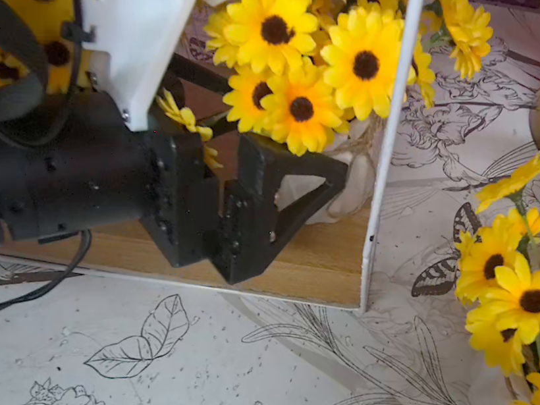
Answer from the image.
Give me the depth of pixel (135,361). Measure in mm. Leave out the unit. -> 308
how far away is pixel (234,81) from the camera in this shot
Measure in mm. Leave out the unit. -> 209
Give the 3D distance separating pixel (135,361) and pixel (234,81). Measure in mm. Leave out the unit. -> 189
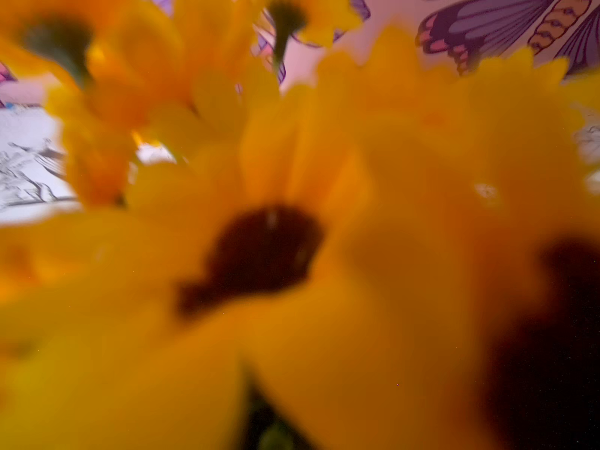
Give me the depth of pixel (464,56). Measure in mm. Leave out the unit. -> 268
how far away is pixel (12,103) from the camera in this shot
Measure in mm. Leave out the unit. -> 385
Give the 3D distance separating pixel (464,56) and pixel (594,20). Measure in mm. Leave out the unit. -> 117
